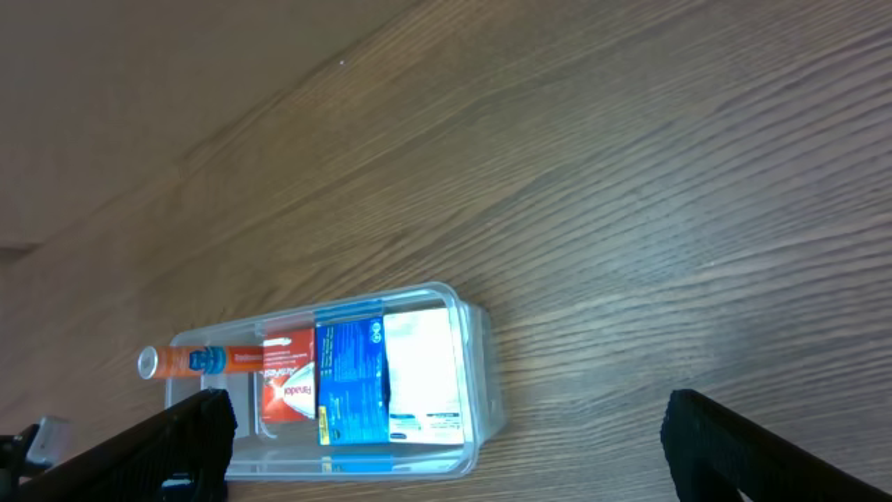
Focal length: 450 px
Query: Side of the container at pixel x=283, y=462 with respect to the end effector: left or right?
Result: Left.
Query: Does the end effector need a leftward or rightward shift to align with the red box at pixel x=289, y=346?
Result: Left.
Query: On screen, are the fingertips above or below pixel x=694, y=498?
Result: Above.
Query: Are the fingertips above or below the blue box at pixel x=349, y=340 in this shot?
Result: Below.
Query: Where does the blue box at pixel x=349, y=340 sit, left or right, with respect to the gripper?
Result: Left.
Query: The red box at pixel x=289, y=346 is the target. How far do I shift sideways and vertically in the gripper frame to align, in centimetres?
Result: 15.9 cm left; 21.2 cm down.
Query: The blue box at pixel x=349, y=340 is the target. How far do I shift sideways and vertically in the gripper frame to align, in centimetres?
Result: 9.0 cm left; 18.6 cm down.
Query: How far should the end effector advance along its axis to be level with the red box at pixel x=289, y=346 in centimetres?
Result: Approximately 30.7 cm.
